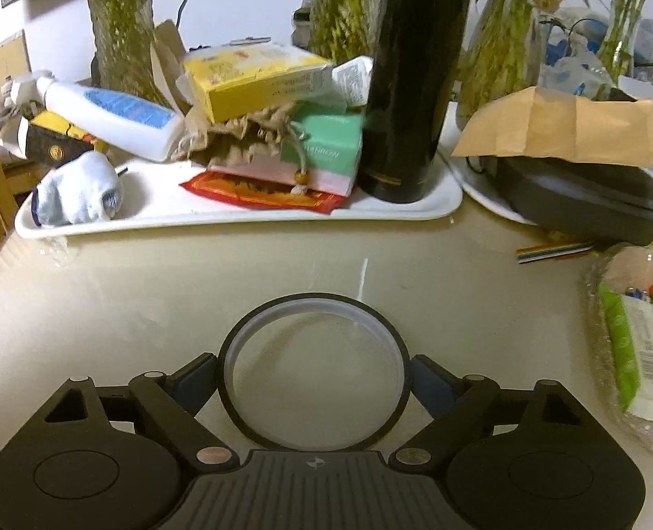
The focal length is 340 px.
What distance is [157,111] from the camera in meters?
0.292

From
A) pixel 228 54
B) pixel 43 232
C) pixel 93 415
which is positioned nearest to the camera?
pixel 93 415

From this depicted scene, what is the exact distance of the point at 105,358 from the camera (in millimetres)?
167

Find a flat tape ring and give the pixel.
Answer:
[315, 300]

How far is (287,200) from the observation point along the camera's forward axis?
0.827 ft

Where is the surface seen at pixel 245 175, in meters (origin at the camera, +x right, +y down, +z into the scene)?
(-0.064, -0.071, 0.256)

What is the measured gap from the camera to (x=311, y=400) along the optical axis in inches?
6.44

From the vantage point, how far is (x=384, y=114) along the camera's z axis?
238 millimetres

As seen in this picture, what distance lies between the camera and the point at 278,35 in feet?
2.222

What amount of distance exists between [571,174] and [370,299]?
188mm

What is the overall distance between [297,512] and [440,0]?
0.833 ft

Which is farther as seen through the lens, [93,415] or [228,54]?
[228,54]

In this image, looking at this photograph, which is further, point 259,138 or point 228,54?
point 228,54

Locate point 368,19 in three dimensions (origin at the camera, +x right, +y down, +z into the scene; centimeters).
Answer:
(4.5, -25.2, 27.9)

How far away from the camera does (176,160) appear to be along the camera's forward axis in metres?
0.310

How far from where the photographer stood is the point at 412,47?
0.632ft

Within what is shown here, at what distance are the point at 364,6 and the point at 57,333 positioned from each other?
39.2cm

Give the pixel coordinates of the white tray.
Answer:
(410,208)

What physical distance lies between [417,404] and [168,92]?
1.022ft
